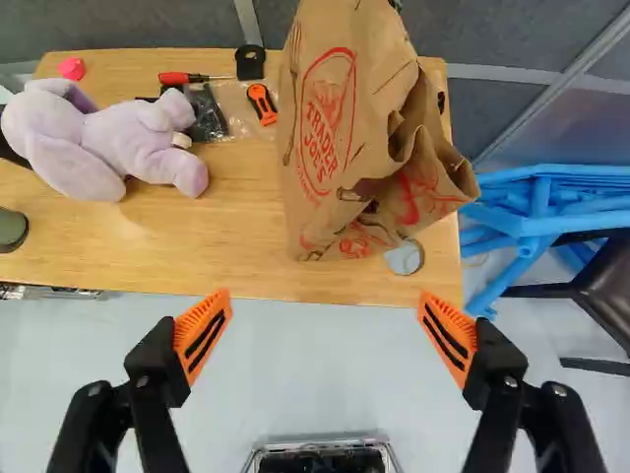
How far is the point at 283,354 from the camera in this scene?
1114 mm

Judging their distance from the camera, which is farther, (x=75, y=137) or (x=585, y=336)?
(x=585, y=336)

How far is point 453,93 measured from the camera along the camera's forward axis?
2.343ft

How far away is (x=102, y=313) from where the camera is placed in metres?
1.126

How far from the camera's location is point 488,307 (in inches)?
42.57

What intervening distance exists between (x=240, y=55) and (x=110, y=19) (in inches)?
13.47

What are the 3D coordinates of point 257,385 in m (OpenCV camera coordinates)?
(-0.306, 0.643, 1.074)

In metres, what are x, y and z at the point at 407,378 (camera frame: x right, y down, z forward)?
(0.380, 0.607, 1.066)

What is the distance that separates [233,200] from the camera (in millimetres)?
489

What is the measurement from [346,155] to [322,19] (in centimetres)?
18.1

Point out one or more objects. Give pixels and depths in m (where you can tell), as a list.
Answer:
- red-handled screwdriver [175, 77]: 0.532 m
- clear packet [236, 100]
- paper bag [325, 198]

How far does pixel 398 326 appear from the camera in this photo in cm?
112.2

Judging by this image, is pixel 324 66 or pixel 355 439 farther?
pixel 355 439

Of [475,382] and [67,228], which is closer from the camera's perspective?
[475,382]

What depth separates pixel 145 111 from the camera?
0.398 m

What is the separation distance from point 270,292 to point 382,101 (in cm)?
36.0

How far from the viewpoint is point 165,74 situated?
529mm

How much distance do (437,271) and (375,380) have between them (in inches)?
32.79
